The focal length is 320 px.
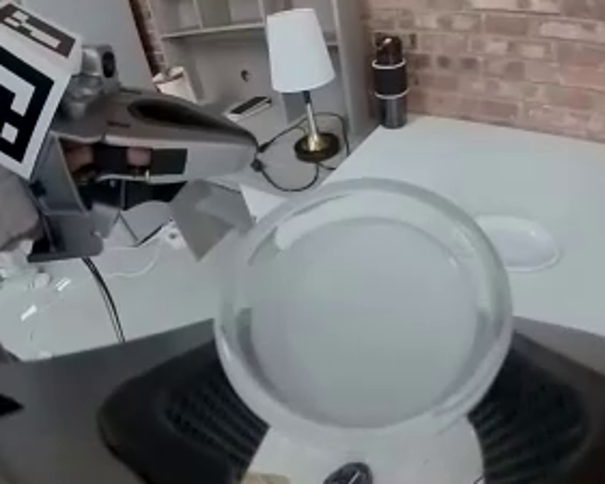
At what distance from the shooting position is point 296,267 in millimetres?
79

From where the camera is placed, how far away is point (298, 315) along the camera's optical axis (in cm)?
7.6

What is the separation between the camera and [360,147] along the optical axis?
32.00 inches

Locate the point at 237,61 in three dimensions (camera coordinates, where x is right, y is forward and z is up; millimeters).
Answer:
(-277, 1150, 684)

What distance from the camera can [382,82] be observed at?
753mm

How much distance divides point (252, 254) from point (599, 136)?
94.8 cm

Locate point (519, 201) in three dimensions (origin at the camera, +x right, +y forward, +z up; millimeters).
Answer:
(431, 559, 65)

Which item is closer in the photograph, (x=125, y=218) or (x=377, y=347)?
(x=377, y=347)

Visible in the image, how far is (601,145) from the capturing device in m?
0.592

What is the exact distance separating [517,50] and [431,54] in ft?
0.767

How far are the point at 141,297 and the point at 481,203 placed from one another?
153.6cm

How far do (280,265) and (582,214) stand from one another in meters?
0.680

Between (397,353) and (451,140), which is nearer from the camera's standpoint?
(397,353)

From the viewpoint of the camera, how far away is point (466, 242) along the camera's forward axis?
6.9cm

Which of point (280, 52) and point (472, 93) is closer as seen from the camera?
point (280, 52)

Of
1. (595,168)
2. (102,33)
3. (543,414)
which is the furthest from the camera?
(102,33)

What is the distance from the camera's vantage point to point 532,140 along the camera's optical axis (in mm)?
674

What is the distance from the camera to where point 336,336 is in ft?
0.237

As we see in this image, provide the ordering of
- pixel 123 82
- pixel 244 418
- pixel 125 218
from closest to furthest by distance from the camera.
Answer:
1. pixel 244 418
2. pixel 123 82
3. pixel 125 218

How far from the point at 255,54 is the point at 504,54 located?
0.863 m

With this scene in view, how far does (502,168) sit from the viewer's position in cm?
63.4

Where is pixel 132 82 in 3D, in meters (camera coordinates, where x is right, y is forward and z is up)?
(-0.882, 1.459, 0.740)

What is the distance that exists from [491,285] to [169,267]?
1761 mm
